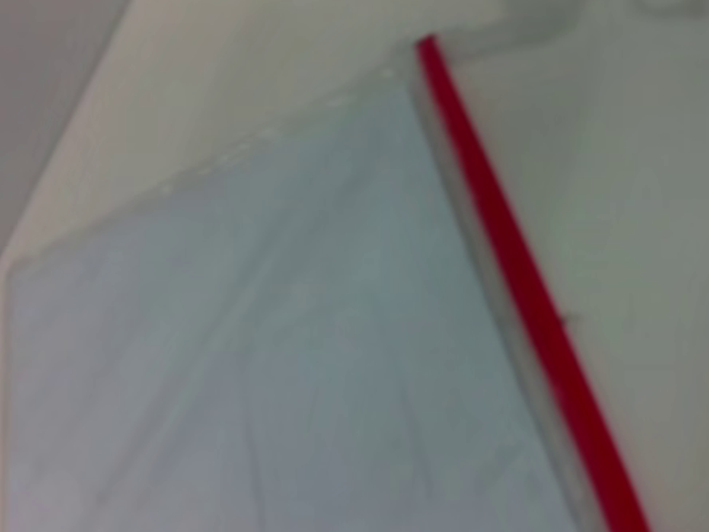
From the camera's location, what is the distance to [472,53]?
1.250 feet

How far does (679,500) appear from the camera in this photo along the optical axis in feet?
0.799

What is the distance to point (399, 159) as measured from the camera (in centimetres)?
36.6

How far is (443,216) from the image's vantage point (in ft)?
1.110

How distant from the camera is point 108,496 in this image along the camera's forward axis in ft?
1.110

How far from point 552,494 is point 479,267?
3.50 inches

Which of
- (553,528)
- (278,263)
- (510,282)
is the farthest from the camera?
(278,263)

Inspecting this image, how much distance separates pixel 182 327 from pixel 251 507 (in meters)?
0.093

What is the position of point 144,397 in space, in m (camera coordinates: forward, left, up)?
(0.358, 0.084, -0.052)

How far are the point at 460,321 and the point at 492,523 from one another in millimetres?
73

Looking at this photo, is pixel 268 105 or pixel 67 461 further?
pixel 268 105

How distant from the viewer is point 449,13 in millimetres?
402

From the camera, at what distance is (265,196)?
15.43 inches

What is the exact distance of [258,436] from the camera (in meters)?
0.321

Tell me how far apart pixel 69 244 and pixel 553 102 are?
241mm

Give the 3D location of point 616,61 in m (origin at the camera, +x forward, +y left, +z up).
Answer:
(0.341, -0.101, 0.079)

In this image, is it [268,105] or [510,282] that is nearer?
[510,282]

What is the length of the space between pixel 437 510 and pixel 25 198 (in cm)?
30.2

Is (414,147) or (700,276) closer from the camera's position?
(700,276)

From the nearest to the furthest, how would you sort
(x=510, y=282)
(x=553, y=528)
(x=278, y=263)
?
1. (x=553, y=528)
2. (x=510, y=282)
3. (x=278, y=263)

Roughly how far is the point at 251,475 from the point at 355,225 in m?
0.107

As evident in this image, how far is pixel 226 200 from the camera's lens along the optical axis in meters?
0.402

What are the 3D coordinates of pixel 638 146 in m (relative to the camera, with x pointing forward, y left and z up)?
(0.315, -0.101, 0.043)
